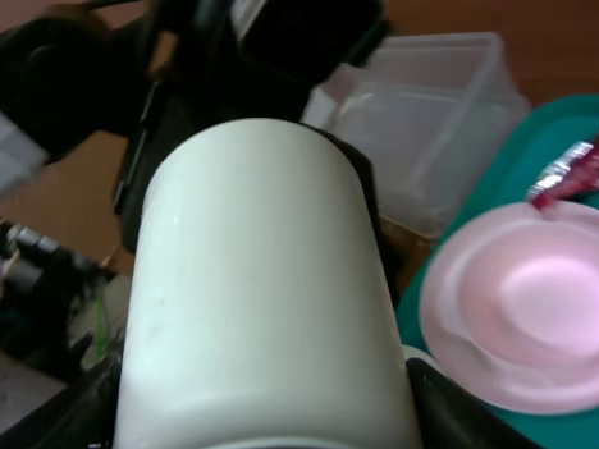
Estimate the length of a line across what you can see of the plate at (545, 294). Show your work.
True size ~ 17.0 cm
Edges: (546, 214), (546, 413)
Size in pixels = 413 - 214 = 199 px
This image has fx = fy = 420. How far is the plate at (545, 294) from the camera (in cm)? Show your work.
Depth = focal length * true size / size in pixels = 420 * 17.0 / 199 = 35.9 cm
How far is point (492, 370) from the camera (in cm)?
34.4
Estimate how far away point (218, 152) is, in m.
0.104
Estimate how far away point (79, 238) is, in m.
0.958
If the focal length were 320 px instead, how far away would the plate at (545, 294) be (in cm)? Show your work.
Depth = focal length * true size / size in pixels = 320 * 17.0 / 199 = 27.3 cm
